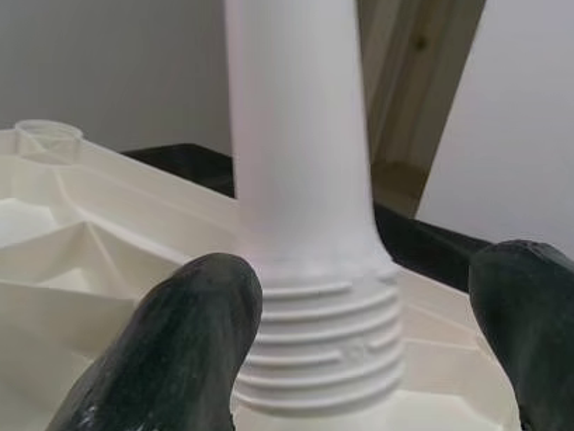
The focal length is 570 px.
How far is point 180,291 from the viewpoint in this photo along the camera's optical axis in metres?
0.079

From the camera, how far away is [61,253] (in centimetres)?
33.5

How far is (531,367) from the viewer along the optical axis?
0.077 meters

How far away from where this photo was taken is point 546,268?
0.266 feet

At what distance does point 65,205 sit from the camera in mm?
411

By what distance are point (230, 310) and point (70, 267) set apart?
28.0 centimetres

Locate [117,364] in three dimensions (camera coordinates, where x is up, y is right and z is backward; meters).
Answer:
(-0.017, -0.019, -0.066)

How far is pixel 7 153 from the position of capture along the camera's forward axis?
1.483 ft

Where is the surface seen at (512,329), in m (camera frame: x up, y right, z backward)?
(-0.017, 0.034, -0.082)

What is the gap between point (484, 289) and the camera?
0.093 metres

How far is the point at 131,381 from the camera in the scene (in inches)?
2.50

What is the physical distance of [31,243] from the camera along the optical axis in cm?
31.9

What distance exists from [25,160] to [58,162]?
2.3 cm

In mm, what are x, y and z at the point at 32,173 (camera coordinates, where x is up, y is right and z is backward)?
(32, -192, -441)

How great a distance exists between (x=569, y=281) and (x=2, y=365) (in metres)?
0.233
